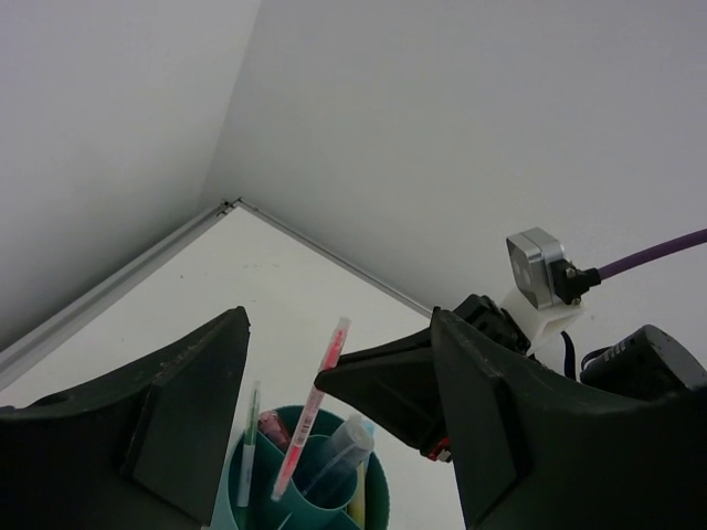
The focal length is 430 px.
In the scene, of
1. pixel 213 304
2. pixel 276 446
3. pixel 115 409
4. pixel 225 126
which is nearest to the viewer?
pixel 115 409

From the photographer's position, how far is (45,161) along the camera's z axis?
17.13 inches

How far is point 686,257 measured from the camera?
2.295 ft

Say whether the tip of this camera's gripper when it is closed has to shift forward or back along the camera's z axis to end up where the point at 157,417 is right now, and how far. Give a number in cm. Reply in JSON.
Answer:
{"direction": "back", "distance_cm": 6.5}

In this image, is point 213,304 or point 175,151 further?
point 175,151

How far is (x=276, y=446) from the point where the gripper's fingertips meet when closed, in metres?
0.27

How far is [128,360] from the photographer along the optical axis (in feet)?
1.53

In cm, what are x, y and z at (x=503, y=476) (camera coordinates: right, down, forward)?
(2.7, 3.9, 8.0)

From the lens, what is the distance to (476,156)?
0.70 metres

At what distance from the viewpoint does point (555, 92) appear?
627 millimetres

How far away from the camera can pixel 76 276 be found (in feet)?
1.92

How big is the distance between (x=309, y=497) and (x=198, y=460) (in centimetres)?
29.3

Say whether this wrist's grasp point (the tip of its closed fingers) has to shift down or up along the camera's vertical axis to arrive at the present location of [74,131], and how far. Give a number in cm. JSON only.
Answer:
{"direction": "up", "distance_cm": 15.9}

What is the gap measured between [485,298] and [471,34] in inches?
19.16

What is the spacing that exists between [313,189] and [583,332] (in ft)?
1.89

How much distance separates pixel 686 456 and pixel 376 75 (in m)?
0.71

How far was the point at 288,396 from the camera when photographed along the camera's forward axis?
524 mm

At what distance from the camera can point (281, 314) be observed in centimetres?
62.1

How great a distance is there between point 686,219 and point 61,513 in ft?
2.73

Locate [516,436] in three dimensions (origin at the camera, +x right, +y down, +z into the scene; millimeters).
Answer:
(27, 29, 72)

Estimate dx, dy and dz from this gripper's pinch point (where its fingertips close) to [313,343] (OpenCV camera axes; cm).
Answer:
(-5.5, 9.1, 45.8)

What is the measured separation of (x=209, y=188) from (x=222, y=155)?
7.9 centimetres

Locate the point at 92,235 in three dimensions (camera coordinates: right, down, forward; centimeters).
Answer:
(-35.4, -4.0, 57.3)

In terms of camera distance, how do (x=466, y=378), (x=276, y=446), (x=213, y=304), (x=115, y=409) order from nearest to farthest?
(x=115, y=409), (x=466, y=378), (x=276, y=446), (x=213, y=304)

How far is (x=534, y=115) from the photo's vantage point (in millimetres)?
650

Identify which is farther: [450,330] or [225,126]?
[225,126]

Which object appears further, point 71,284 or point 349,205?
point 349,205
